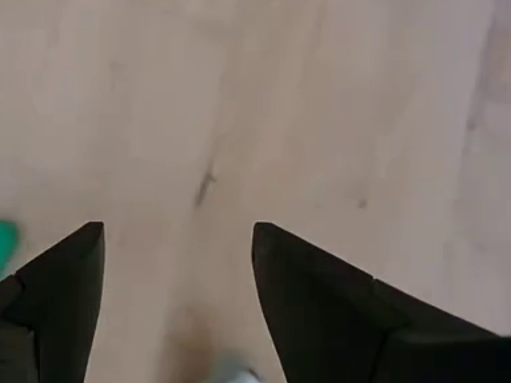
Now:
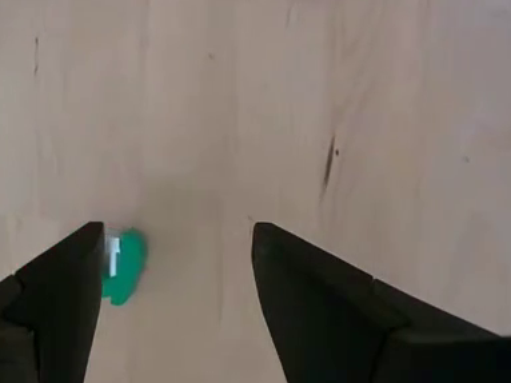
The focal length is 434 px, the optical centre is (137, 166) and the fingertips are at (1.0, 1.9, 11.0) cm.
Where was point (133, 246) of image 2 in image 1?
[4, 235]
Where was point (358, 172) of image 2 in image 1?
[227, 199]
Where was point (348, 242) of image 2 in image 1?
[209, 260]
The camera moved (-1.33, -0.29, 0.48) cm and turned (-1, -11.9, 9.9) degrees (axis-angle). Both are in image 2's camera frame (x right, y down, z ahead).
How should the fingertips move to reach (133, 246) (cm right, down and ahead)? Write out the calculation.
Match in image 1: (4, 235)
Lens distortion: small
Without the rotation = (4, 235) rotated by (1, 11.9, -9.9) degrees = (110, 238)
Disparity in x = 110 − 133 = -23 px
Pixels from centre = 110 − 137 = -27 px
Depth = (focal length × move right − pixels from centre × move ahead) ÷ disparity = (434 × (-1.33) − (-27) × 0.48) ÷ (-23) = (-577.22 − (-12.96)) ÷ (-23) = -564.26 ÷ (-23) = 24.5 cm
Right of the camera = (x − centre x) × depth ÷ focal length = (133 − 137) × 24.5 ÷ 434 = -0.2 cm
Down from the camera = (y − centre y) × depth ÷ focal length = (246 − 166) × 24.5 ÷ 434 = 4.5 cm
From the fingertips = (right, down, depth) − fingertips = (-0.2, 4.5, 24.5) − (1.0, 1.9, 11.0) = (-1.2, 2.6, 13.5) cm
Would the fingertips close on that exact spot? no
